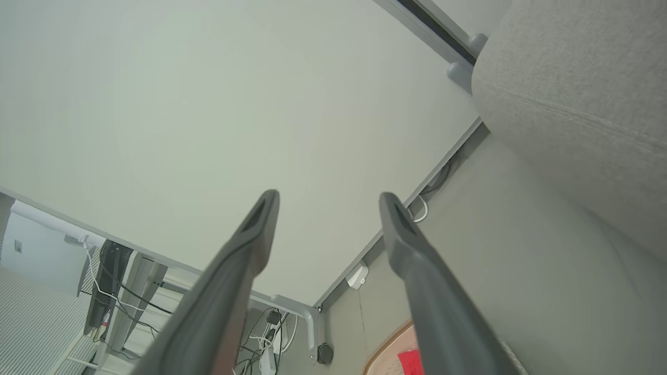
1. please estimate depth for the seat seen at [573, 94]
8.2 inches
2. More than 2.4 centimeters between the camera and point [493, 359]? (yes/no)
yes
